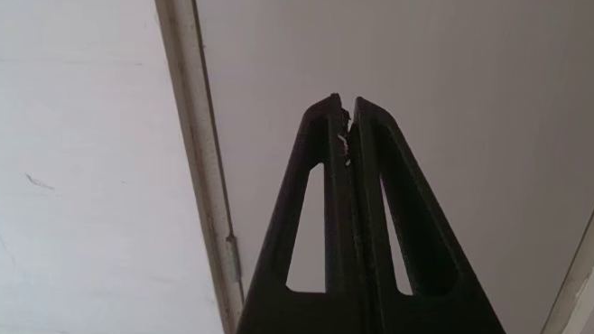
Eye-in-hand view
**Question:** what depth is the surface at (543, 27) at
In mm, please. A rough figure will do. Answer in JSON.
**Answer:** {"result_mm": 567}

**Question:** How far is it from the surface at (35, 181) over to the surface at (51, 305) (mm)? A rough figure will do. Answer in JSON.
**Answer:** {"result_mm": 302}

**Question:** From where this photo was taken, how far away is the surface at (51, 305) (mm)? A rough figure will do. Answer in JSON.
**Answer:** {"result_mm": 998}

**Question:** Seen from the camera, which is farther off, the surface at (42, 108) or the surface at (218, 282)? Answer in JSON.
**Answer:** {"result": "surface at (218, 282)"}

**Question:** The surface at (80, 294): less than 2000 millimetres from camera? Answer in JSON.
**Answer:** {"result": true}

